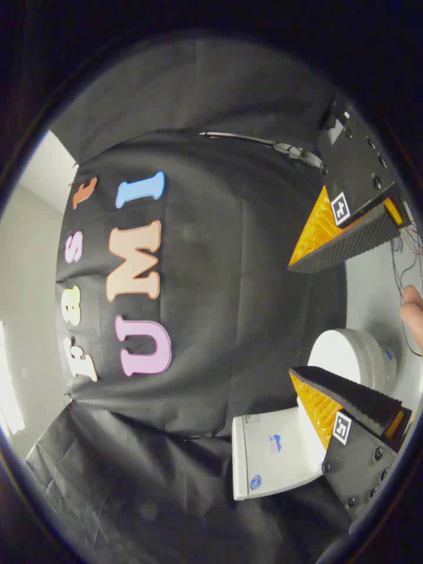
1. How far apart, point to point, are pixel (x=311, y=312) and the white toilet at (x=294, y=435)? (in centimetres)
53.4 cm
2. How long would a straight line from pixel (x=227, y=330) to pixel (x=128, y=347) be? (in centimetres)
53.4 cm
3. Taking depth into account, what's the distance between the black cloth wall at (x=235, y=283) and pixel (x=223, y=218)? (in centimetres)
27.2 cm
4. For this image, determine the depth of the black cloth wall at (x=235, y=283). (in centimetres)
76.0 cm
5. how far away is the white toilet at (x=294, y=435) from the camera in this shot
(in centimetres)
46.4 cm
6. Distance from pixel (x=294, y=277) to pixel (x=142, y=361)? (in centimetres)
86.5 cm
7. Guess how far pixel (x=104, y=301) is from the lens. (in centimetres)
77.2 cm
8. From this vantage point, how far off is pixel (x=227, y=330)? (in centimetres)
76.7 cm
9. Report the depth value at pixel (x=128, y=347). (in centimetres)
78.3 cm
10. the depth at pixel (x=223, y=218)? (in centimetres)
75.7 cm
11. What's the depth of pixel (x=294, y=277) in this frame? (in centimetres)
74.8 cm
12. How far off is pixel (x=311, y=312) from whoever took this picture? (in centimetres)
74.8 cm
